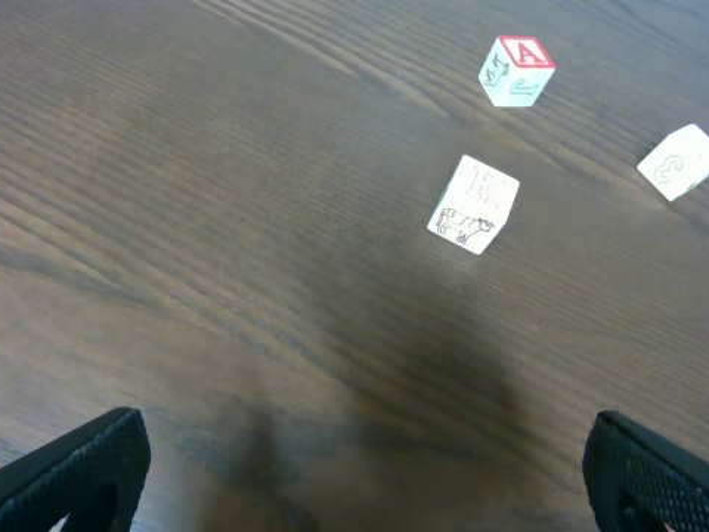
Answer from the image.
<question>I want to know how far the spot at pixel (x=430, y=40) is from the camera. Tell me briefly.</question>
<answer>It's about 32.4 centimeters away.</answer>
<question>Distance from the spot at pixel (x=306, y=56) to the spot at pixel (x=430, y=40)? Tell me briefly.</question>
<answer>Around 9.2 centimeters, point to point.</answer>
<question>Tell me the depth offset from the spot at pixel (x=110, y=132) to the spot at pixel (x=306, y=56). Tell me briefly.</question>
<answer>by 5.8 centimeters</answer>
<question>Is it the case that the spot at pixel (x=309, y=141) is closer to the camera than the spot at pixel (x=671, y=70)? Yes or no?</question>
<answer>yes</answer>
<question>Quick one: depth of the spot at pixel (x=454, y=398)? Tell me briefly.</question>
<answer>Around 20.0 centimeters.</answer>
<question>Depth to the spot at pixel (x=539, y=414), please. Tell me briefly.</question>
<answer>It's 20.4 centimeters away.</answer>
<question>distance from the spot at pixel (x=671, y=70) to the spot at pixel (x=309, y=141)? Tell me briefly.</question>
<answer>approx 31.5 centimeters</answer>
